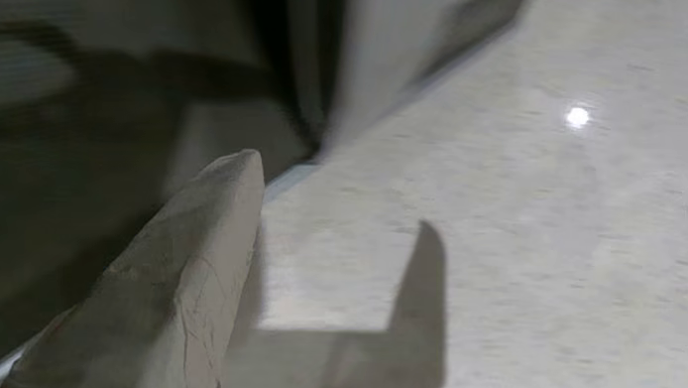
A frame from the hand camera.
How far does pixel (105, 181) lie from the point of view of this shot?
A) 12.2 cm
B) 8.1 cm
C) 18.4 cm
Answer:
C
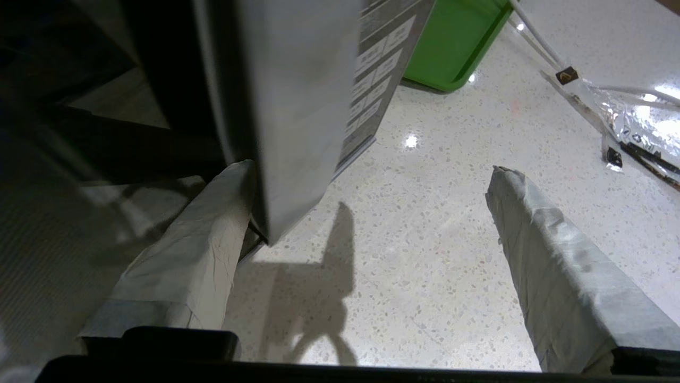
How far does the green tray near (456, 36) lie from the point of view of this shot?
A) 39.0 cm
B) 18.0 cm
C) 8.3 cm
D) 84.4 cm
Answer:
A
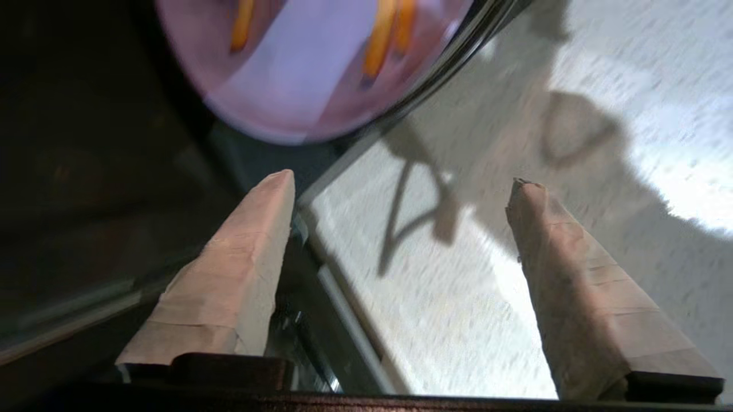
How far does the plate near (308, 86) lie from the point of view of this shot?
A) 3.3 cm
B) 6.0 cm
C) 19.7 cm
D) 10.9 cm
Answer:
C
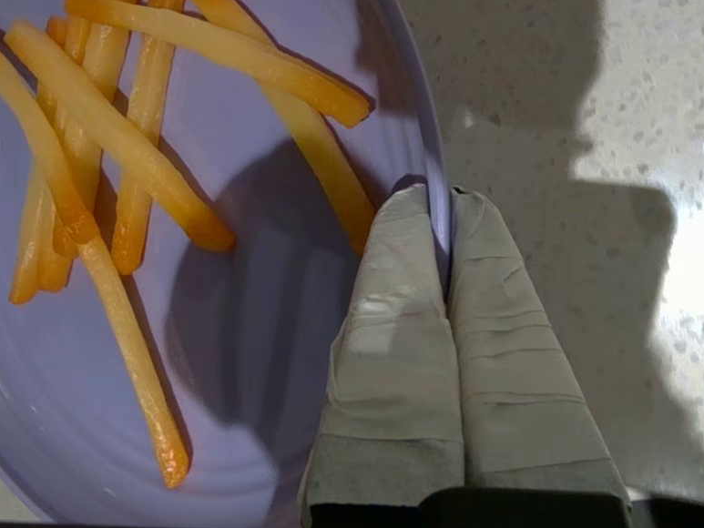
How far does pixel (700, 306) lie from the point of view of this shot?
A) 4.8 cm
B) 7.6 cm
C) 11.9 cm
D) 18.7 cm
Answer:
D
